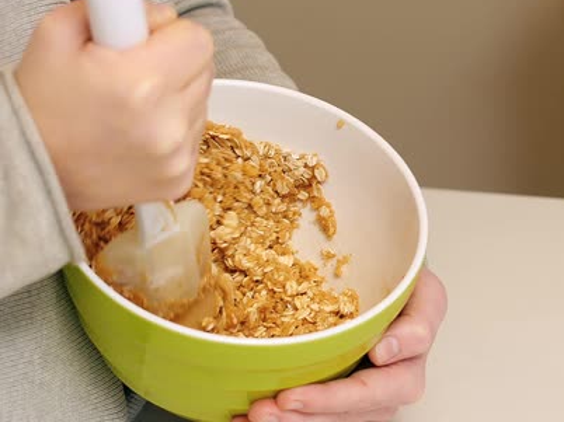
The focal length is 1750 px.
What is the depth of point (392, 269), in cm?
95.3
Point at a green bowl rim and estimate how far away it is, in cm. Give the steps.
Pixel: (326, 331)
Edge pixels: (160, 325), (410, 171)
Size in the image = sqrt((410 - 160)^2 + (325 - 171)^2) = 294 px
Actual size ≈ 15.5 cm
Depth = focal length * actual size / size in the image = 1750 * 15.5 / 294 = 92.3 cm
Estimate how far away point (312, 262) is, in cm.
98.6
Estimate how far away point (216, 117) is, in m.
0.963
